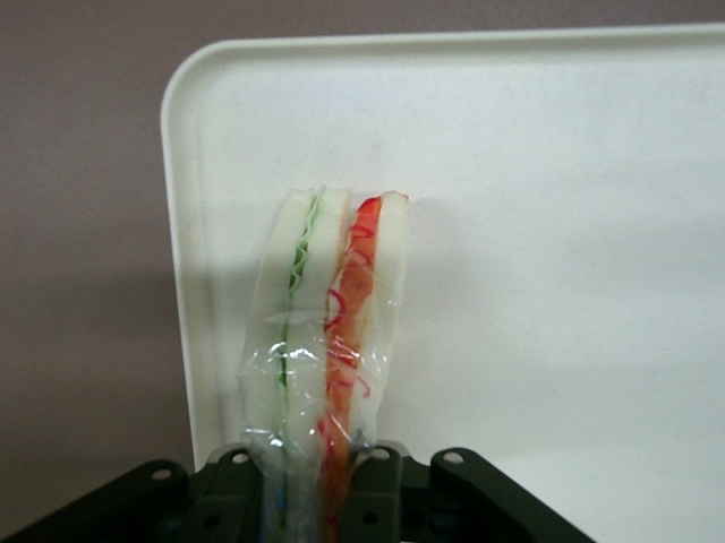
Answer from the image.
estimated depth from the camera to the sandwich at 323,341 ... 0.13m.
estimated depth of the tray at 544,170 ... 0.20m.
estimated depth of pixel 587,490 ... 0.22m.
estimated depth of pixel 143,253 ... 0.21m.
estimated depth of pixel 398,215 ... 0.16m.
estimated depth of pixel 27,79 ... 0.20m.
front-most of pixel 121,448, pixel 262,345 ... Pixel 262,345.
